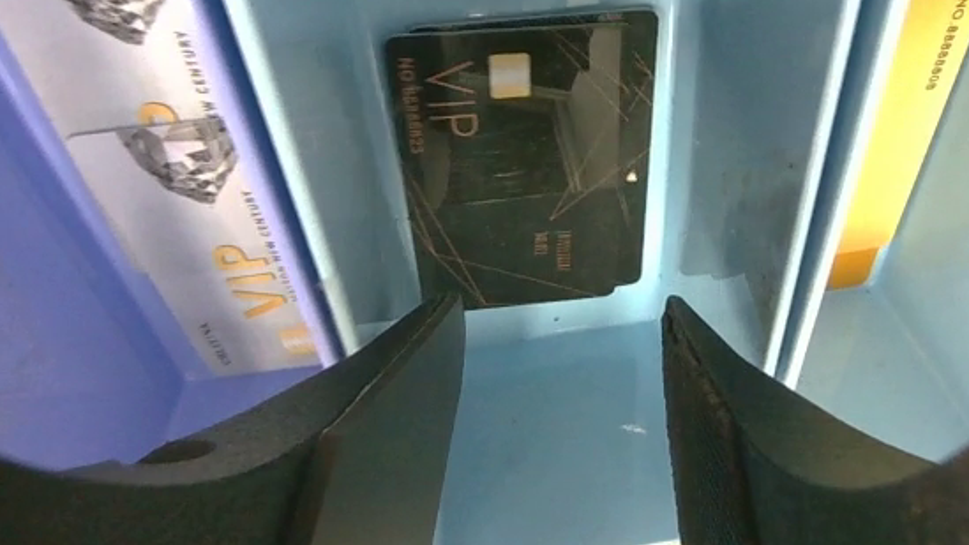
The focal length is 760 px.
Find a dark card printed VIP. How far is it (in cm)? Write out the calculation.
Position in the image: (523, 90)
Opposite edges: (403, 170), (649, 150)
Size in pixels = √((649 - 403)² + (170 - 150)²) = 247 px
Physical size ≈ 5.9 cm
Distance from the camera = focal length × physical size / size in pixels = 760 × 5.9 / 247 = 18.2 cm
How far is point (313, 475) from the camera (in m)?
0.07
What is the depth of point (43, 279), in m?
0.16
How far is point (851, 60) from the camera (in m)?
0.10
